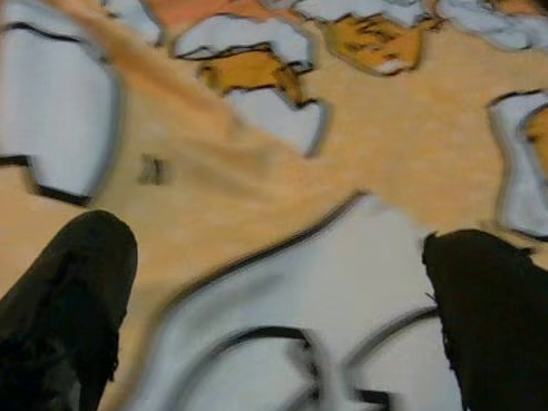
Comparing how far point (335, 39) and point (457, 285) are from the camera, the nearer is point (457, 285).
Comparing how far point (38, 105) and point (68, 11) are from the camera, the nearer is point (38, 105).
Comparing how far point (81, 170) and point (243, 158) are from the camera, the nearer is point (81, 170).
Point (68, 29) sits 277 millimeters from the camera.
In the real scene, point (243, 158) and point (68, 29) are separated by 140 millimeters, point to point.
